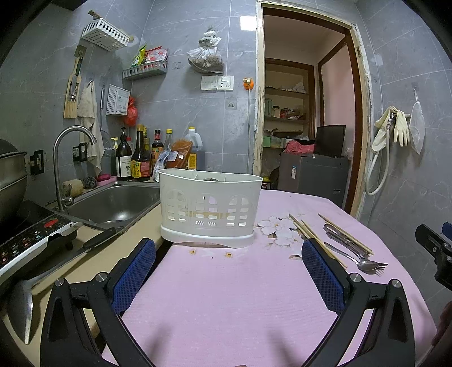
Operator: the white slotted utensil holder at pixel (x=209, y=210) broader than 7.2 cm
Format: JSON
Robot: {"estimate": true}
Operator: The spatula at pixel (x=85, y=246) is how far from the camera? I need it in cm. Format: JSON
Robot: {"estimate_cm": 21.4}
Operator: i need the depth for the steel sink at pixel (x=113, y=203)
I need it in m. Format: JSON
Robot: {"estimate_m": 0.650}
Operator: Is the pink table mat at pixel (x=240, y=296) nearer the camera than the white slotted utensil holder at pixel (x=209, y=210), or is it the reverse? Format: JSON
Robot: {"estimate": "pink table mat"}
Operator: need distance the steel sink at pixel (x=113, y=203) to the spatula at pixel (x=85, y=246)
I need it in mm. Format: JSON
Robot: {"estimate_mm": 508}
